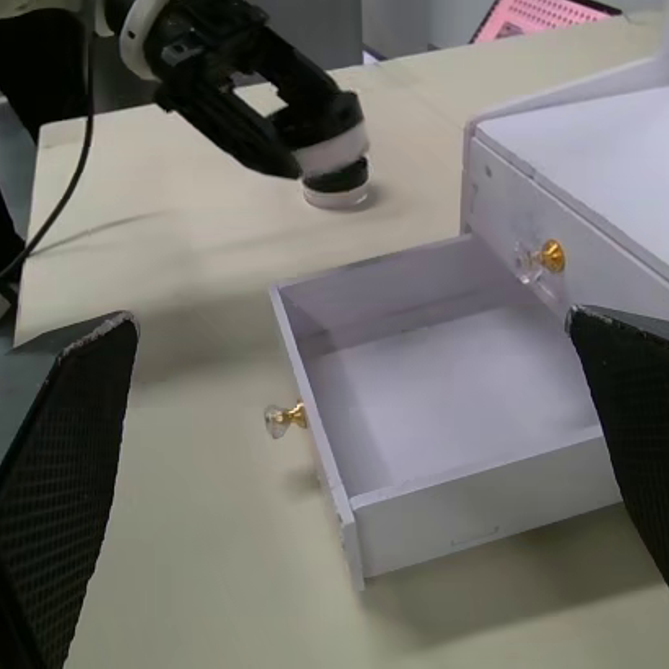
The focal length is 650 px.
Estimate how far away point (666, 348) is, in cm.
7.7
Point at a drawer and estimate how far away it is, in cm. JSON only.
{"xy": [454, 428], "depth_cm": 30.2}
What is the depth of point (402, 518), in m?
0.23
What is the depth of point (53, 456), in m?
0.07
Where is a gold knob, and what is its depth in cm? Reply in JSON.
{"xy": [281, 420], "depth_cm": 28.6}
